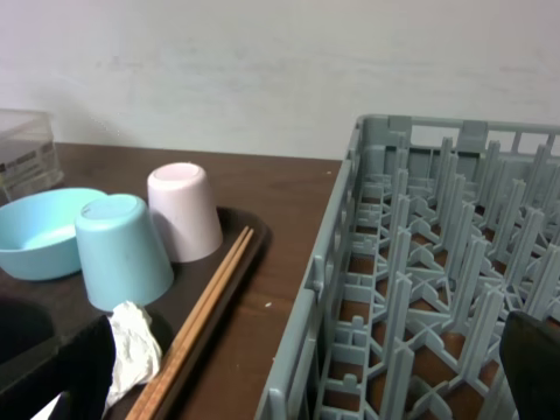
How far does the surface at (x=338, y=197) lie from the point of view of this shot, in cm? Roughly 29.2 cm.
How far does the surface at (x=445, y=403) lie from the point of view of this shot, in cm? Roughly 23.8 cm.
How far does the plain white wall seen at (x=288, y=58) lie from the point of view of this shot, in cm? Roughly 55.9 cm.
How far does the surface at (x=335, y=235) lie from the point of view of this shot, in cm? Roughly 27.6 cm.
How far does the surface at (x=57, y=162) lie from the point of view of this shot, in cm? Roughly 56.0 cm.
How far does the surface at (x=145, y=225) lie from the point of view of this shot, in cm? Roughly 32.6 cm.
